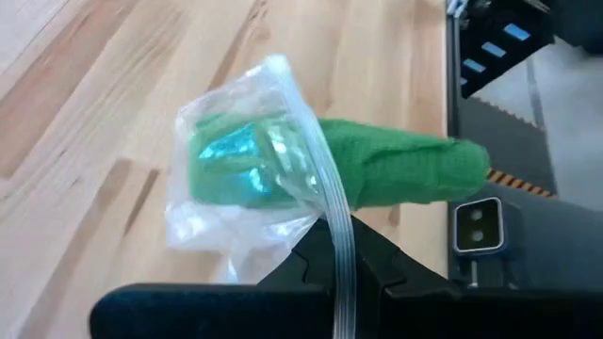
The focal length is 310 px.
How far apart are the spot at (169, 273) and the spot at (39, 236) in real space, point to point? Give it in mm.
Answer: 75 mm
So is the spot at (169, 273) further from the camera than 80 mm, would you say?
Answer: yes
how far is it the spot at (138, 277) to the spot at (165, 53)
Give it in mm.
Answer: 171 mm
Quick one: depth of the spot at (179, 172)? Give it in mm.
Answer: 216 mm
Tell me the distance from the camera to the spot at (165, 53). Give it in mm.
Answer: 245 mm
